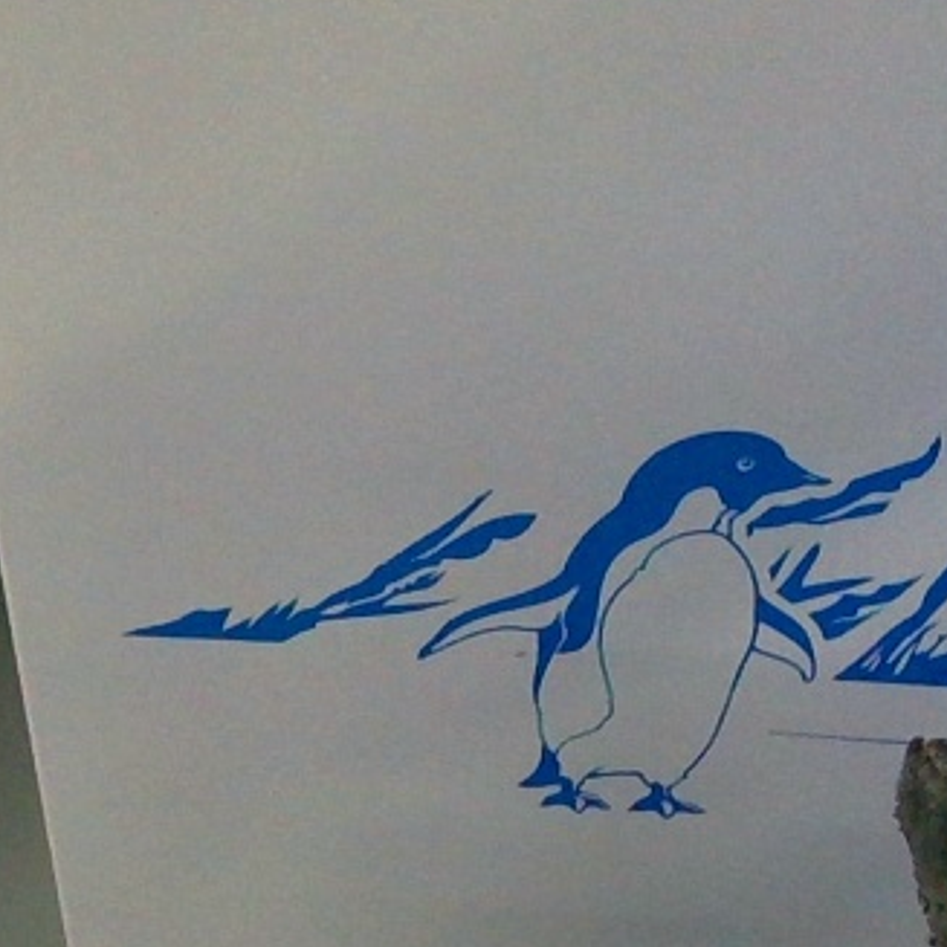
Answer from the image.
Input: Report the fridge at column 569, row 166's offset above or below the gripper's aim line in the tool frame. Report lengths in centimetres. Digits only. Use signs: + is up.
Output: 1.2
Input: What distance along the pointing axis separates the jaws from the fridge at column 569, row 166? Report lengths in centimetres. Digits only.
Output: 17.9
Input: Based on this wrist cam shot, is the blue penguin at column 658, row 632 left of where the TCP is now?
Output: no
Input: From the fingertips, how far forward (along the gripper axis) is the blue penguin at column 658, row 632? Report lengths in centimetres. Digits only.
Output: 18.0
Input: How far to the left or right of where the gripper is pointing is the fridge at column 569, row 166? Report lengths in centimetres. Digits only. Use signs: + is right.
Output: 4.2
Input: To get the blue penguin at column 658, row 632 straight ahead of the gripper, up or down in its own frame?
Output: down
